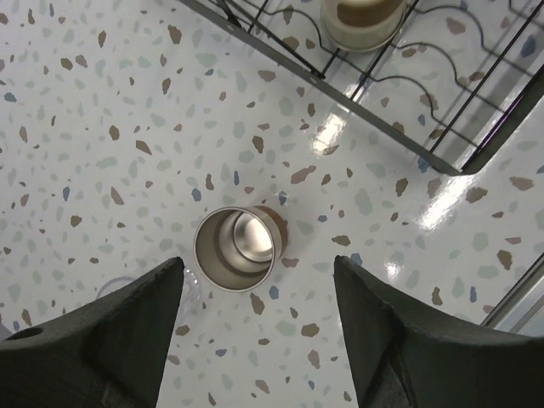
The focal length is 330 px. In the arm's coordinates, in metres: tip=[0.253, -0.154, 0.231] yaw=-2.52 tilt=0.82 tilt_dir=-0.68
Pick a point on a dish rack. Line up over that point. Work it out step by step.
Dish rack: pixel (456, 80)
Spot straight below the gripper: (322, 217)
Offset right in the picture ≈ 0.127 m
Offset up in the picture ≈ 0.135 m
Picture right, in the arm's axes = (cos(yaw), sin(yaw)) = (cos(-2.52), sin(-2.52)) = (-0.813, -0.582)
Picture up, in the arm's axes = (-sin(yaw), cos(yaw)) = (0.582, -0.813)
Move = offset right * picture right + offset up * picture up = 0.127 * (-0.813, -0.582) + 0.135 * (0.582, -0.813) = (-0.025, -0.184) m
Goal = tip + move = (0.253, -0.154) + (-0.025, -0.184) = (0.228, -0.338) m
Length of the move = sqrt((-0.025)^2 + (-0.184)^2) = 0.186 m
Lined up to begin with (within 0.02 m)? 0.186 >= 0.02, so no
